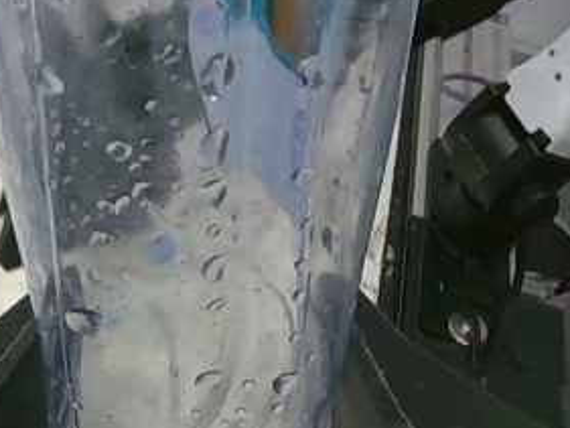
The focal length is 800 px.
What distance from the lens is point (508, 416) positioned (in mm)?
85

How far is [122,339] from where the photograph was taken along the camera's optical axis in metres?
0.096

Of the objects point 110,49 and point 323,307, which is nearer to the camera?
point 110,49

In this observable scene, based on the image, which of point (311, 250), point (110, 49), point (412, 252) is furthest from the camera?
point (412, 252)

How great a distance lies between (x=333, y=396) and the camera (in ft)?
0.387

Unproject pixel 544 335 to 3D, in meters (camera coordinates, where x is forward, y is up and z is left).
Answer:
(0.628, -0.094, -0.199)

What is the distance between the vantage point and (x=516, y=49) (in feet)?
2.746

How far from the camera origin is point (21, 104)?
0.080 m

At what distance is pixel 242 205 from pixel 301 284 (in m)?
0.017

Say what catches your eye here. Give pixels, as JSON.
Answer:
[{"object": "clear bottle", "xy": [189, 102]}]

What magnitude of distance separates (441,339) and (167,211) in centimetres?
54.1

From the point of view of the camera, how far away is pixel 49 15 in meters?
0.073

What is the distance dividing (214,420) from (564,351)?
57.0 centimetres

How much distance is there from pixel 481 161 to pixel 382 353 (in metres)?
0.473

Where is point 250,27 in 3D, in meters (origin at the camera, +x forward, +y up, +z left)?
(0.075, 0.018, 0.003)

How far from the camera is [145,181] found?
8.3cm

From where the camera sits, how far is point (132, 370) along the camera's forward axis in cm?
9.9
